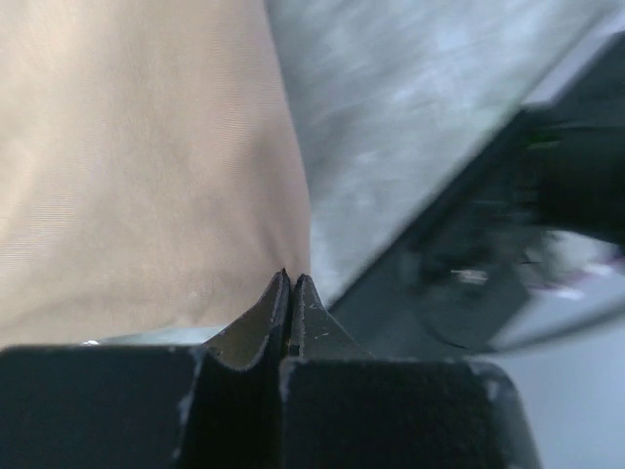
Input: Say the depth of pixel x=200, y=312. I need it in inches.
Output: Pixel x=200, y=312 sits about 7.9 inches away.
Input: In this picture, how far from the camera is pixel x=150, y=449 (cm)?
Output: Around 2.9 centimeters.
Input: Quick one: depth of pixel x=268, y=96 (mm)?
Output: I'd estimate 183 millimeters.
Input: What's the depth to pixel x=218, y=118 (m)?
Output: I'd estimate 0.178 meters.
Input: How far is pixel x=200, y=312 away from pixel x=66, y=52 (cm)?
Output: I get 13.0 centimeters.
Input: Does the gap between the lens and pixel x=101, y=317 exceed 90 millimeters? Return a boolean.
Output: True
